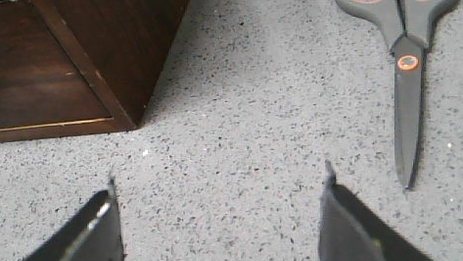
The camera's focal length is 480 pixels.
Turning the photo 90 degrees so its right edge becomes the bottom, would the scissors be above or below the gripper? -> below
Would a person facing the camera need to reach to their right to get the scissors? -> no
